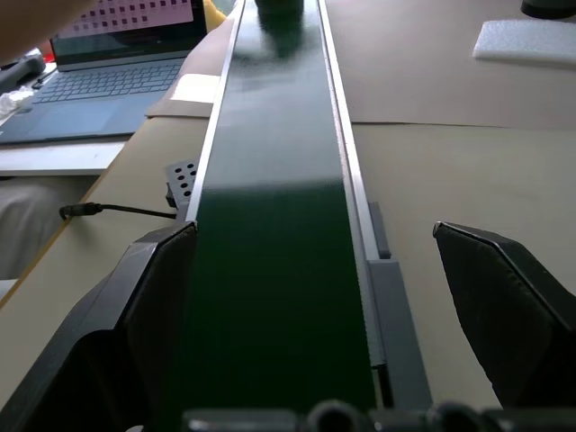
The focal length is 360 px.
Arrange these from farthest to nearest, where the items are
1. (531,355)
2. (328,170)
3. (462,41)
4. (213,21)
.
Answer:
(213,21) > (462,41) > (328,170) > (531,355)

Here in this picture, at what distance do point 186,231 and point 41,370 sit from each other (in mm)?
48

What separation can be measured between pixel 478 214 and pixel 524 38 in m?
0.27

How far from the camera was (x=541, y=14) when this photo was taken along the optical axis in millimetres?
423

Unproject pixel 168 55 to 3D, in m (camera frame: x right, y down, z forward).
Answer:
(-0.213, -0.294, 0.629)

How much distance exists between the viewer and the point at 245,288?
6.12 inches

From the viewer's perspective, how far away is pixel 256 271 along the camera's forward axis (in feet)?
0.53

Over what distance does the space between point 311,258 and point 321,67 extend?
17.6 centimetres

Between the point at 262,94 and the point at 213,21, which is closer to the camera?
the point at 262,94

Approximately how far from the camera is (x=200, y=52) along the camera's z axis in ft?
1.42

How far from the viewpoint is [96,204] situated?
257 millimetres

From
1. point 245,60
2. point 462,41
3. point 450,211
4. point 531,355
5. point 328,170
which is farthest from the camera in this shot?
point 462,41

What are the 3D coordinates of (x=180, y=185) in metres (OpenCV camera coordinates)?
(-0.076, -0.023, 0.252)

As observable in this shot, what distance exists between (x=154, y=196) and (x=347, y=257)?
0.19m

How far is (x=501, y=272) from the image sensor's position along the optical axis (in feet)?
0.24

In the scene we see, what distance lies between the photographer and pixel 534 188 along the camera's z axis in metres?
0.25

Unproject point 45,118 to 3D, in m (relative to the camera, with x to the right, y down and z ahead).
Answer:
(-0.371, -0.154, 0.535)

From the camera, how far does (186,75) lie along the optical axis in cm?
40.2

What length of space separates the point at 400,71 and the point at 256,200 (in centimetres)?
28.2

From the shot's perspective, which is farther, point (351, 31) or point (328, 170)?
point (351, 31)

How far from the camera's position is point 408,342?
0.433ft

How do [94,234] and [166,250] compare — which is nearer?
[166,250]

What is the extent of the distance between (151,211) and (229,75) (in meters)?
0.13
